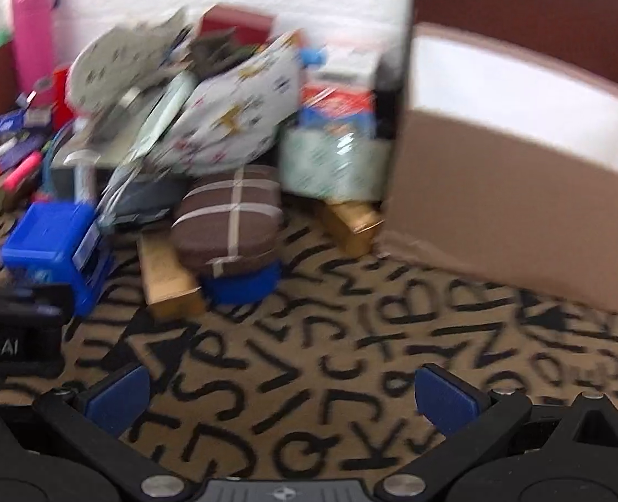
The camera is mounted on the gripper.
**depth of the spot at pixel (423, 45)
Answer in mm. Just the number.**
412

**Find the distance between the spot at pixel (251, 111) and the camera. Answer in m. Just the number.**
0.275

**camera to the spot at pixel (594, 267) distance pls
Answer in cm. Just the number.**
24.8

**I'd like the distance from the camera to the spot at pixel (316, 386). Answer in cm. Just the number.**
22.3

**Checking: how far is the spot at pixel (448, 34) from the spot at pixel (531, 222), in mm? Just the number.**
272

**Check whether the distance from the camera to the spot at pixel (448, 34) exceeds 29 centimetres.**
yes

